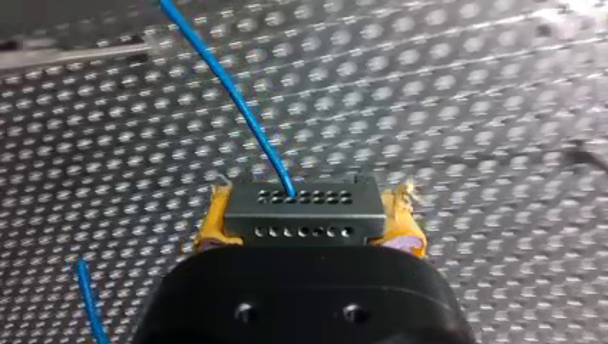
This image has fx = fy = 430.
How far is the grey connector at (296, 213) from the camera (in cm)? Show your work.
Real span ≈ 4.3 cm
Edges: (224, 216), (383, 210)
Span in pixels = √((383 − 224)² + (216 − 210)²) = 159 px
Depth = focal length × real span ÷ span in pixels = 430 × 4.3 ÷ 159 = 11.6 cm
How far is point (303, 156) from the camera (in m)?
0.316
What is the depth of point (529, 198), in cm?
29.3
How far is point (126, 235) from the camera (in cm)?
37.3
